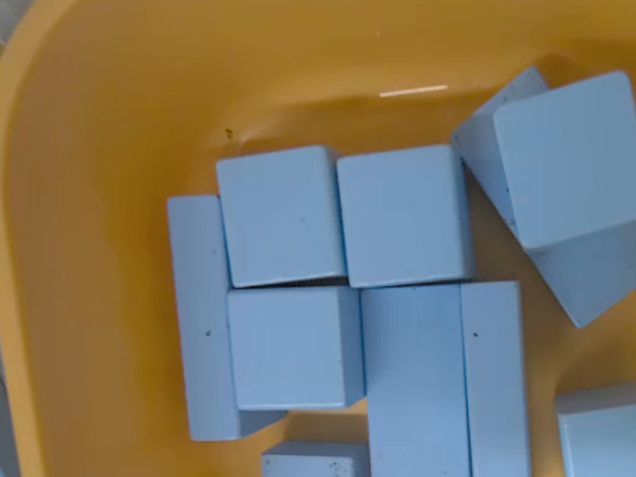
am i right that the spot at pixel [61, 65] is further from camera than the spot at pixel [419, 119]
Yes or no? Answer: no
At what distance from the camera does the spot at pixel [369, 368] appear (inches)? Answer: 6.8 inches
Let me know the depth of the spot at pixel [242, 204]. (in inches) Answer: 6.9 inches
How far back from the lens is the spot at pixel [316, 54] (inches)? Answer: 7.1 inches
